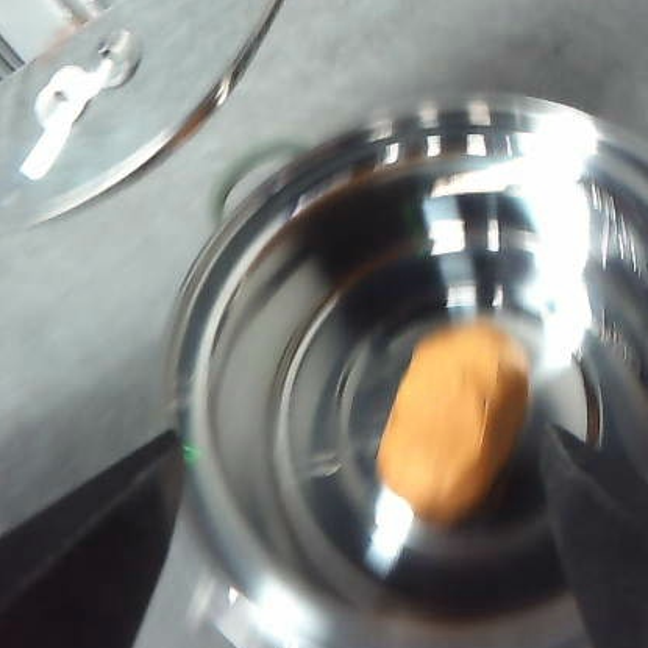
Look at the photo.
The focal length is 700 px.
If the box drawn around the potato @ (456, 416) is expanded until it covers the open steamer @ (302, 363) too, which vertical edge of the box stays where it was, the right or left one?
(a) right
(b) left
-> (a) right
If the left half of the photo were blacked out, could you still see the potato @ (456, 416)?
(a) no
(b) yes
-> (b) yes
